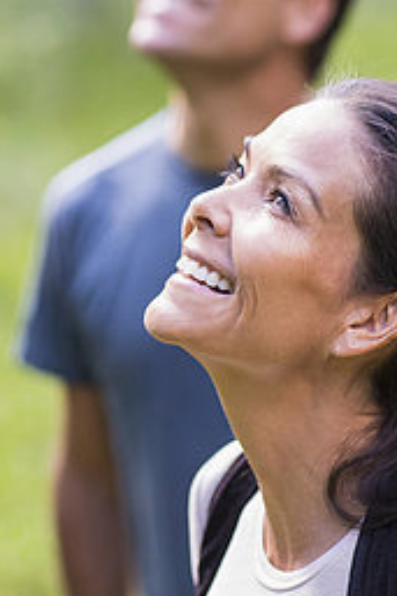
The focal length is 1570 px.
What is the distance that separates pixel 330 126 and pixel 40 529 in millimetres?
3610

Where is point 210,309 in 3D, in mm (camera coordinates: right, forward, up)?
(10, 1417, -10)

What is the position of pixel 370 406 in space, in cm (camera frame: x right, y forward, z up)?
(16, 147, -10)

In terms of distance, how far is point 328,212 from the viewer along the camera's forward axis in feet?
4.63

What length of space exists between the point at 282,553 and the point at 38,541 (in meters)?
3.38

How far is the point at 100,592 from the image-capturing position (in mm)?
2618

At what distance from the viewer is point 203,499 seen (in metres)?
1.73

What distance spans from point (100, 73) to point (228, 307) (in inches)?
330

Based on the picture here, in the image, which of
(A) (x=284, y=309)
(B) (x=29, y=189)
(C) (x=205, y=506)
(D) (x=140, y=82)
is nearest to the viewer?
(A) (x=284, y=309)

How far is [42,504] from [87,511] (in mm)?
2492

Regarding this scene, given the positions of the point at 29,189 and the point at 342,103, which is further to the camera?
the point at 29,189

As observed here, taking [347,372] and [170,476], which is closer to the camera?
[347,372]

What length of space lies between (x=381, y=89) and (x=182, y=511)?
3.27 feet

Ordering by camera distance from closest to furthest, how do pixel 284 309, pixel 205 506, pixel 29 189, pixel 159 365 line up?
pixel 284 309 < pixel 205 506 < pixel 159 365 < pixel 29 189

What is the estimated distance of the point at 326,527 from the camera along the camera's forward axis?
1461 millimetres

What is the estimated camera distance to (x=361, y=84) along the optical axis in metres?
1.49

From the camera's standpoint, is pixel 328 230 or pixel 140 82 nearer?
pixel 328 230

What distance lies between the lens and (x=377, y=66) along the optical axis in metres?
2.04

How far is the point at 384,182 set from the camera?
1.40m

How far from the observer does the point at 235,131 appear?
7.72 feet

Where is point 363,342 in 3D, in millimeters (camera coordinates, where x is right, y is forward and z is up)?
(147, 1410, -39)

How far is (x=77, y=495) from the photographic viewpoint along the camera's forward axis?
2.63 meters

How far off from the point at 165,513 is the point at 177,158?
537 mm
